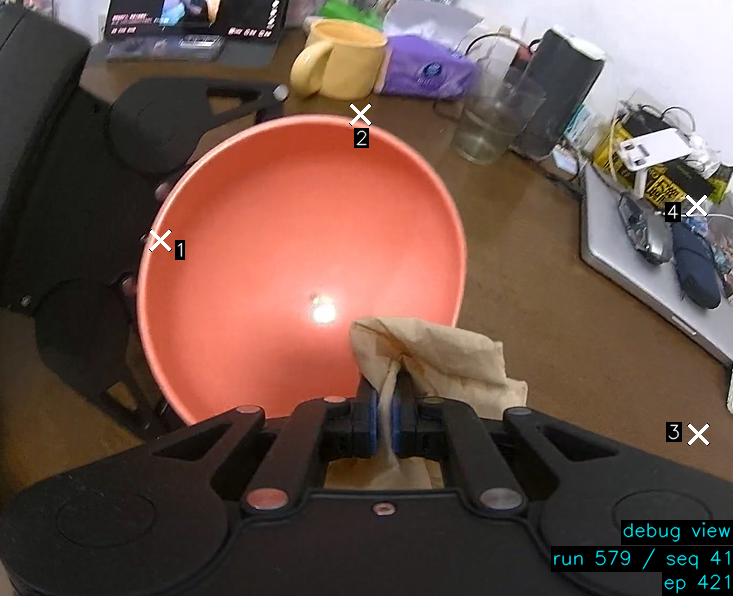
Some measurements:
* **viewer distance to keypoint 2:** 428 mm
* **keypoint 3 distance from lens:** 277 mm
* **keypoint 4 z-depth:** 470 mm
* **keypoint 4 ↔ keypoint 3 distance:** 408 mm
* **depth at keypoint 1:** 141 mm
